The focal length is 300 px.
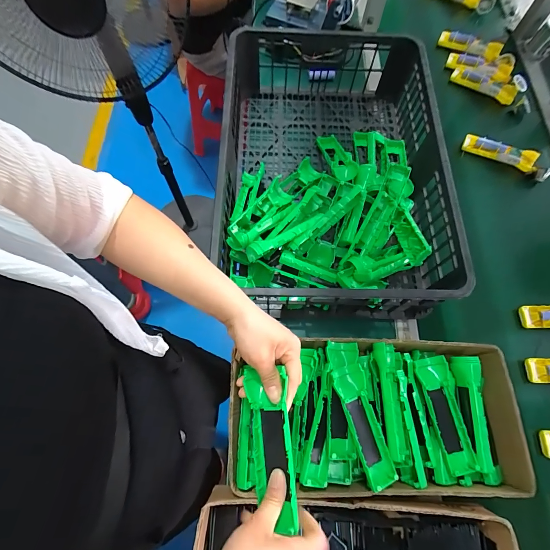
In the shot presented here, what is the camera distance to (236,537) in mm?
266

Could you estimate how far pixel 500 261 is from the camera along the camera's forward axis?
776 mm

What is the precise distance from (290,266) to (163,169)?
78.5 centimetres

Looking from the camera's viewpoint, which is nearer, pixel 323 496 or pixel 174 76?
pixel 323 496

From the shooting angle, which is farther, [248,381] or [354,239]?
[354,239]

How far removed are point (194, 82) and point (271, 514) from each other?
1598 millimetres

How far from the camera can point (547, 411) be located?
1.700 ft

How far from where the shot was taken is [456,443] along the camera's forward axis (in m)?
0.433

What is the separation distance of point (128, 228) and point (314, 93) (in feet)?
2.080

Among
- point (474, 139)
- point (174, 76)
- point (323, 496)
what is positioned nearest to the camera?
point (323, 496)

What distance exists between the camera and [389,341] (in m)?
0.478

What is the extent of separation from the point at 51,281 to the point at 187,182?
4.438 ft

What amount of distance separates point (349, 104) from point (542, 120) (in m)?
0.476

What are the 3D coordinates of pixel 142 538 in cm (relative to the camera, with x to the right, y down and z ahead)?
(-13.6, 27.2, 29.8)

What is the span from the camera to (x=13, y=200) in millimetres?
217

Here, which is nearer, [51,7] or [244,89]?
[51,7]

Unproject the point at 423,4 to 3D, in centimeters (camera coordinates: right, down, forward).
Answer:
(43.9, -79.0, 92.8)

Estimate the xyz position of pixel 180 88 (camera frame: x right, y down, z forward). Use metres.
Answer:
(-0.620, -1.216, 2.060)

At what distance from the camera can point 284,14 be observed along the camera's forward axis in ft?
2.539

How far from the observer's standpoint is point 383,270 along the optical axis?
52.0 cm

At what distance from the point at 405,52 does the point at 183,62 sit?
5.725ft

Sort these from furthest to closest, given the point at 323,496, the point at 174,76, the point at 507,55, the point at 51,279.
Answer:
the point at 174,76, the point at 507,55, the point at 323,496, the point at 51,279

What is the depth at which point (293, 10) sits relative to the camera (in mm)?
760
